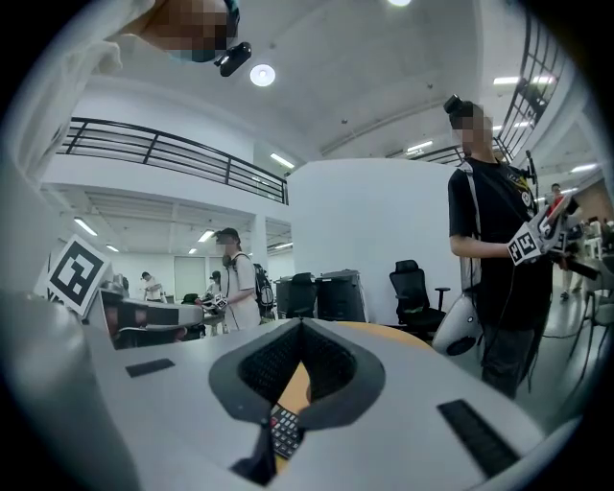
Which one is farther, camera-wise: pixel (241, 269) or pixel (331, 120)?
Pixel (331, 120), by depth.
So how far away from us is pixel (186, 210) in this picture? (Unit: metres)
Pixel (186, 210) sits about 2.48 meters away.
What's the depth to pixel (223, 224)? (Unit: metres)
Maybe 3.48 meters.
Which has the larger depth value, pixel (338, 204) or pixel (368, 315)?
Farther: pixel (338, 204)
